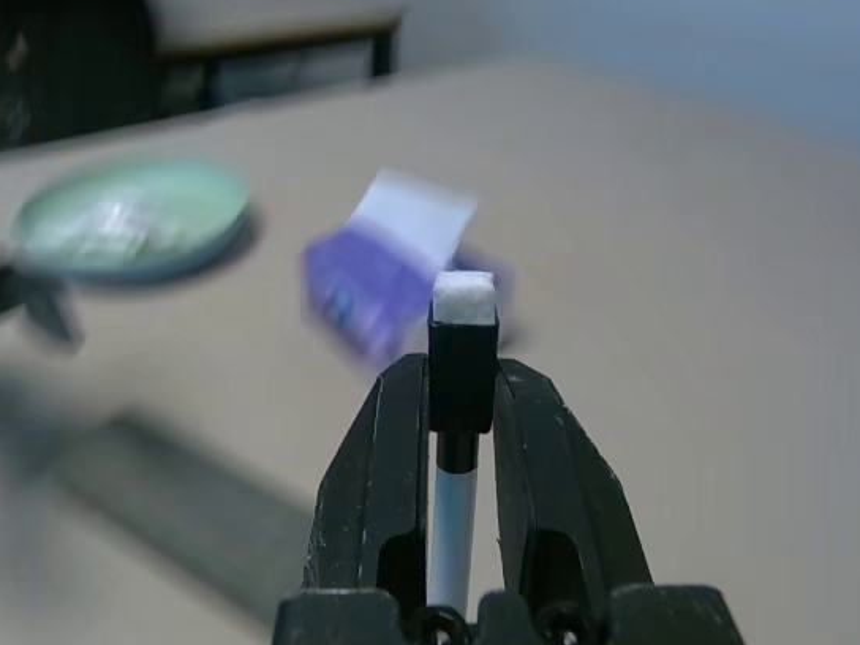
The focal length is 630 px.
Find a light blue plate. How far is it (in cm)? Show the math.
Location: (128, 218)
Edges: (13, 220), (244, 220)
Size in pixels = 244 - 13 = 231 px
Physical size: about 18.9 cm
Depth = focal length * physical size / size in pixels = 630 * 18.9 / 231 = 51.5 cm
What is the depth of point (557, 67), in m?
1.141
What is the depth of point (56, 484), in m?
0.334
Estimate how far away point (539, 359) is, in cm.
44.2
